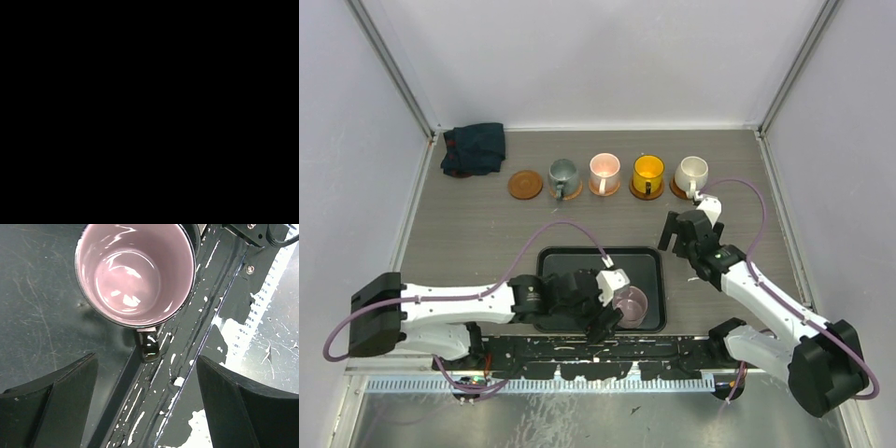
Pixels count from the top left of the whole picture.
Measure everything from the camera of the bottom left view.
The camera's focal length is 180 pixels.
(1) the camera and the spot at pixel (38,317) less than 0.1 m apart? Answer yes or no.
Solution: no
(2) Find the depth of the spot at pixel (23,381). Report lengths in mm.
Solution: 200
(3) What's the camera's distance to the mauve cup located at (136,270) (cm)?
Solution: 19.4
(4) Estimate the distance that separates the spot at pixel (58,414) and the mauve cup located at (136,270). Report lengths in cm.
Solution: 15.5
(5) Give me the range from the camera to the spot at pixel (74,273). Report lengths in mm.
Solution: 199
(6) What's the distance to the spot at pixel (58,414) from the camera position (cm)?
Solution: 8.4
